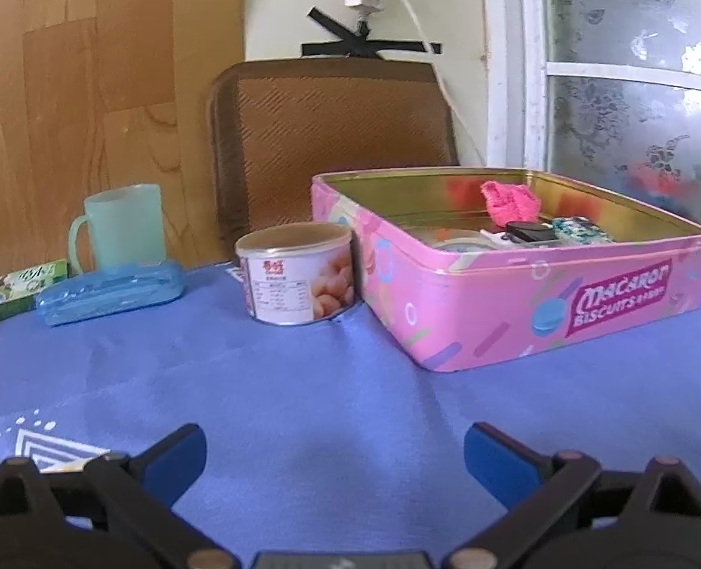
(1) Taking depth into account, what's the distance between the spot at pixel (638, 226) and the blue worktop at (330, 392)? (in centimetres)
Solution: 38 cm.
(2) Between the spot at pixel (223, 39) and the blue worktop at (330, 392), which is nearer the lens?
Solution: The blue worktop at (330, 392).
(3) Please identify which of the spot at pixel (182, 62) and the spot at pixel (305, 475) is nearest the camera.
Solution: The spot at pixel (305, 475).
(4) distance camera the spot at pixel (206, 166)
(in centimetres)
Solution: 51 cm.
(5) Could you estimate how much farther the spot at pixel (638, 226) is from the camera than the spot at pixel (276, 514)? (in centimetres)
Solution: 24 cm.
